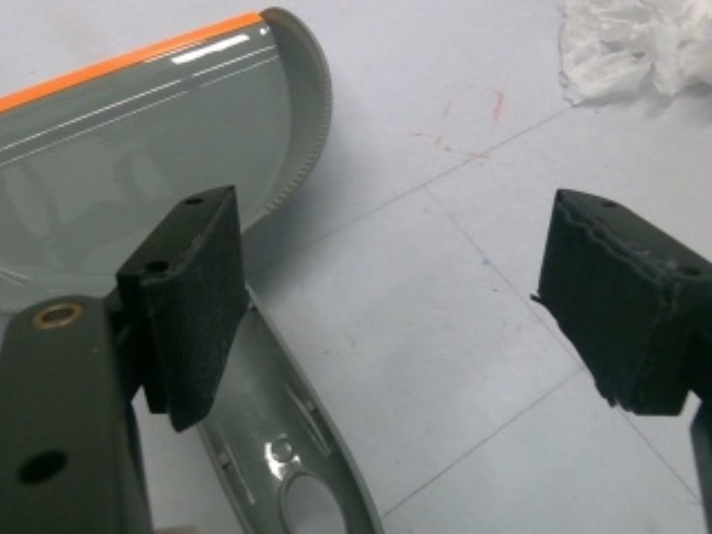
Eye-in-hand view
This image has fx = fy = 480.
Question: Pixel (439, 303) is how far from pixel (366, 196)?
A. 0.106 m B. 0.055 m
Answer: B. 0.055 m

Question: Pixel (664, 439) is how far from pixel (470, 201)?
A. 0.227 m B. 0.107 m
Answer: B. 0.107 m

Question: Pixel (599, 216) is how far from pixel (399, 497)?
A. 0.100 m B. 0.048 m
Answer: A. 0.100 m

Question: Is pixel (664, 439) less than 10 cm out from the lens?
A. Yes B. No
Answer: B. No

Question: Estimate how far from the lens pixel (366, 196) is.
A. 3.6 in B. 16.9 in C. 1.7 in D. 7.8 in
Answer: D. 7.8 in

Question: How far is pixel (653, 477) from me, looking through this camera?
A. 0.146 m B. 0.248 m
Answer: A. 0.146 m

